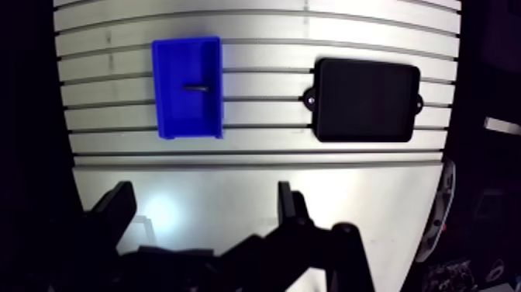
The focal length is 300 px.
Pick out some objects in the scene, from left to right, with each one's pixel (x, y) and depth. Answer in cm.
1. blue plastic bin: [188, 72], 48.3 cm
2. black plastic tray: [354, 100], 50.9 cm

